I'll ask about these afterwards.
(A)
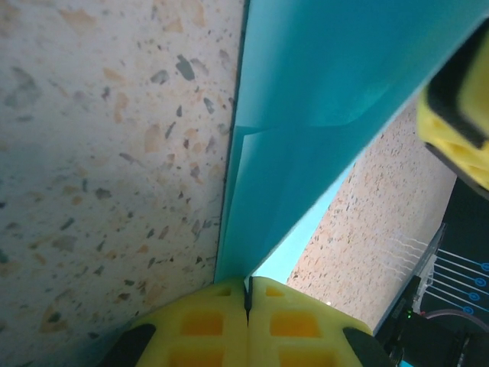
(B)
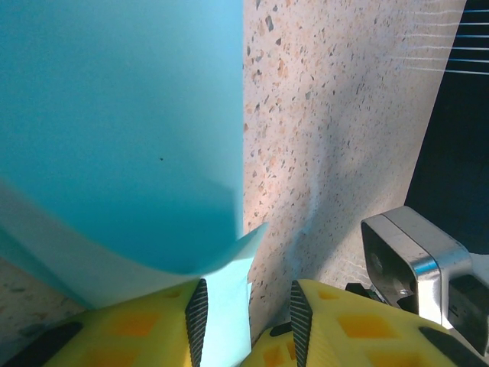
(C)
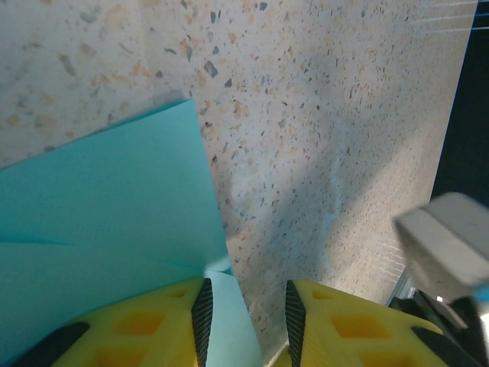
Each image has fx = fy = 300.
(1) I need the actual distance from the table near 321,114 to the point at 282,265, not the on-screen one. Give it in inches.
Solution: About 2.8 inches.
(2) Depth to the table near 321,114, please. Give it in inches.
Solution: About 5.3 inches.
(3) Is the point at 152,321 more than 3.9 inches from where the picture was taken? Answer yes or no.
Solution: No.
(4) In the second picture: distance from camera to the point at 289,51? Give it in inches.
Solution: About 4.1 inches.
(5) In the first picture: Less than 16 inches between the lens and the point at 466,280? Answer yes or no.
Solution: No.
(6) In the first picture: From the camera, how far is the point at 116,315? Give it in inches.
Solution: About 2.4 inches.
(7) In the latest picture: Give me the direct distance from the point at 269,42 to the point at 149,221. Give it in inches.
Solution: About 2.6 inches.
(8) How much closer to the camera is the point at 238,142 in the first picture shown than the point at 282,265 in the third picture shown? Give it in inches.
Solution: 2.6 inches.
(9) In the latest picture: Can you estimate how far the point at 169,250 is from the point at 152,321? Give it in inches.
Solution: About 0.8 inches.
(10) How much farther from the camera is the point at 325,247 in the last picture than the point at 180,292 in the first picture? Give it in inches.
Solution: 4.1 inches.
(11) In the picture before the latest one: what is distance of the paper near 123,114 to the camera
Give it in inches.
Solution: About 2.4 inches.
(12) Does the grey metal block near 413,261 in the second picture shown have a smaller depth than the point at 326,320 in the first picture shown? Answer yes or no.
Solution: No.
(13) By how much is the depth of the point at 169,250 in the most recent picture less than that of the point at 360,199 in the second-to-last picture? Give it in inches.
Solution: 6.8 inches.
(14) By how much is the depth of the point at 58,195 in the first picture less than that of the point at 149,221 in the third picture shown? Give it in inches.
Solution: 1.1 inches.
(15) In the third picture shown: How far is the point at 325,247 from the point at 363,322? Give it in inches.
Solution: About 4.4 inches.
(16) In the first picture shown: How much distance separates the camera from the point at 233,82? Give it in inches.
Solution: About 2.7 inches.
